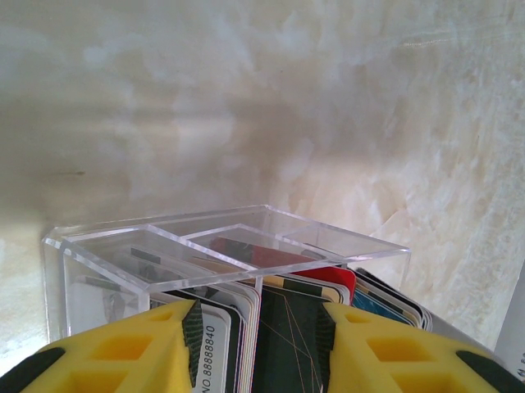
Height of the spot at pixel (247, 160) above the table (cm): 0.0
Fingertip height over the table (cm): 5.7
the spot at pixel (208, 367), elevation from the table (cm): 4.8
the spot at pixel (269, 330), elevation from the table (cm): 5.0
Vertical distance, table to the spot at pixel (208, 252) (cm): 3.0
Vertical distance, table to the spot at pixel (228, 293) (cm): 5.0
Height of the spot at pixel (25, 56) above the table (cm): 0.0
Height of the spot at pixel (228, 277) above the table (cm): 4.9
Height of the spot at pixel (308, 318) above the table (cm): 5.9
